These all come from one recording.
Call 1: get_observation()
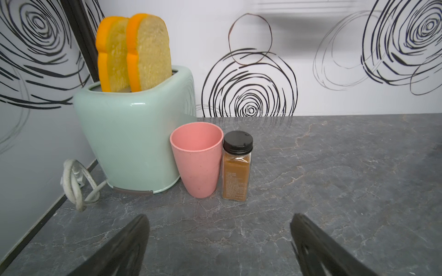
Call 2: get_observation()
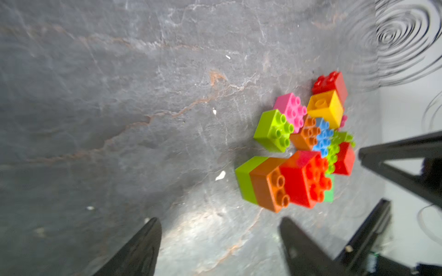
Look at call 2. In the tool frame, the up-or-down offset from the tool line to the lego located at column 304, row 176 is 0.014 metres up.
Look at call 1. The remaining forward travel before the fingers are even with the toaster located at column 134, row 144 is 0.122 metres.
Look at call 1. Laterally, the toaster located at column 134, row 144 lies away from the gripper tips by 0.115 metres left.
